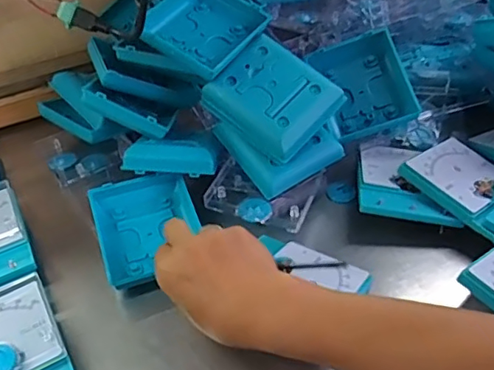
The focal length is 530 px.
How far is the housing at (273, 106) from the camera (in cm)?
51.8
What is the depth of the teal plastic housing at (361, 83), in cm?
57.4
